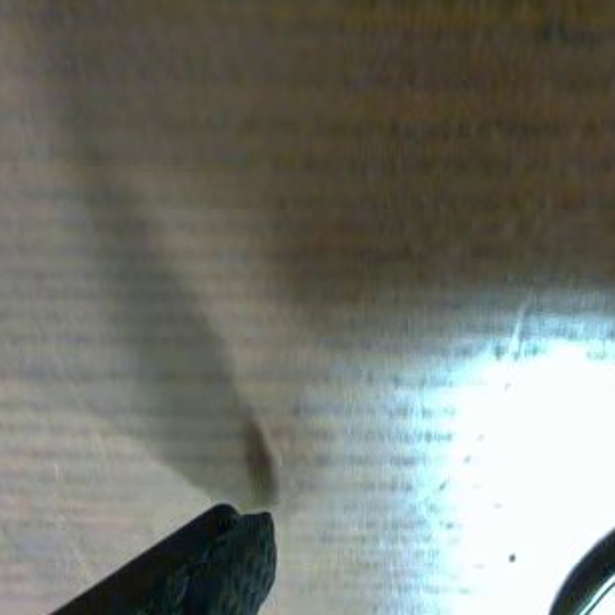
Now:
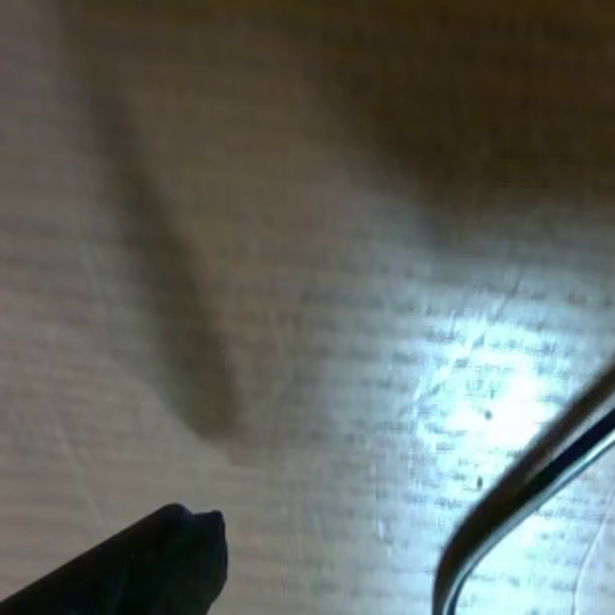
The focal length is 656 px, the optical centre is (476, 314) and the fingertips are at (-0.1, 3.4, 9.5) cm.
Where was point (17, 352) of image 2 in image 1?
[26, 489]
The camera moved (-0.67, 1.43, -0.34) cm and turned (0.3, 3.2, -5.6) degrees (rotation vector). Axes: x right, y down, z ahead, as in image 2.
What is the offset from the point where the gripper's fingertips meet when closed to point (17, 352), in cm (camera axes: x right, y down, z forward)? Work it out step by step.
Same point in image 1: (26, 489)
Lens distortion: small
Without the rotation = (26, 489) rotated by (-0.3, -3.2, 5.6) degrees = (-47, 452)
Parallax in y = 452 - 352 = 100 px
Pixels from centre = 452 - 314 = 138 px
Depth = (focal length * move down - pixels from centre * move ahead) / parallax = (656 * 1.43 - 138 * (-0.34)) / 100 = (938.08 - (-46.92)) / 100 = 985 / 100 = 9.8 cm
Right of the camera = (x - centre x) * depth / focal length = (17 - 476) * 9.8 / 656 = -6.9 cm
Down from the camera = (y - centre y) * depth / focal length = (352 - 314) * 9.8 / 656 = 0.6 cm
From the fingertips = (right, down, depth) - fingertips = (-6.9, 0.6, 9.8) - (-0.1, 3.4, 9.5) = (-6.8, -2.8, 0.3) cm
Between the fingers? no
